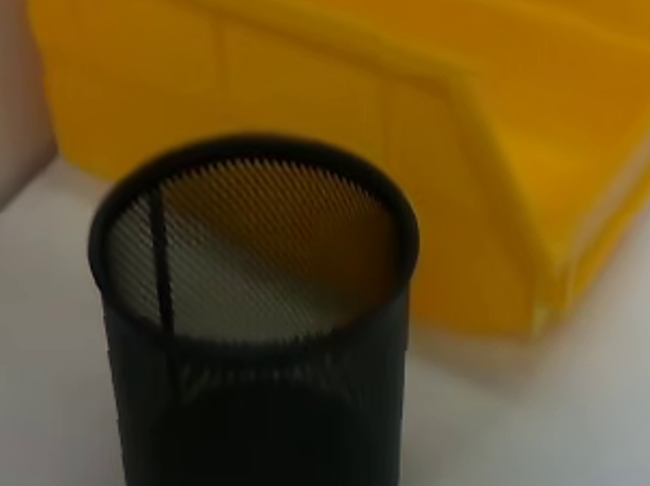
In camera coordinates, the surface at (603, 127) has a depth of 50.1 centimeters.
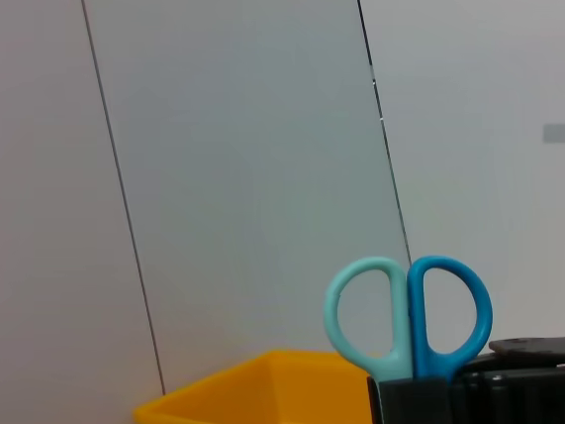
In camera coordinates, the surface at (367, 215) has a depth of 72.0 centimeters.
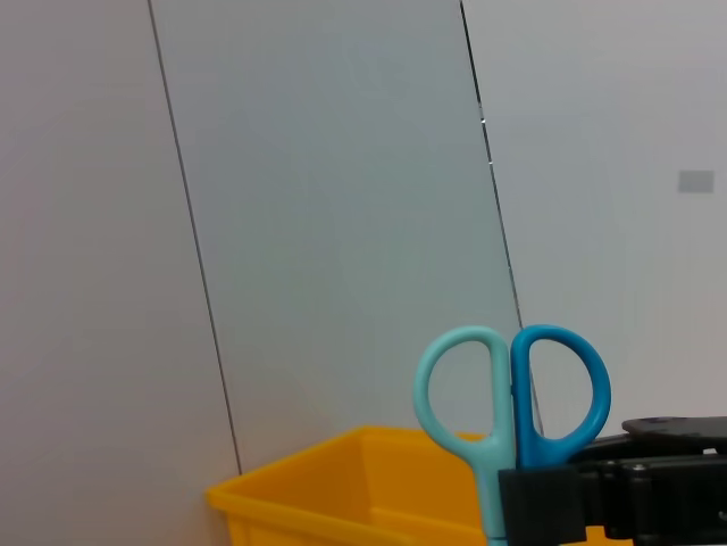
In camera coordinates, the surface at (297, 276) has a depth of 53.4 centimeters.
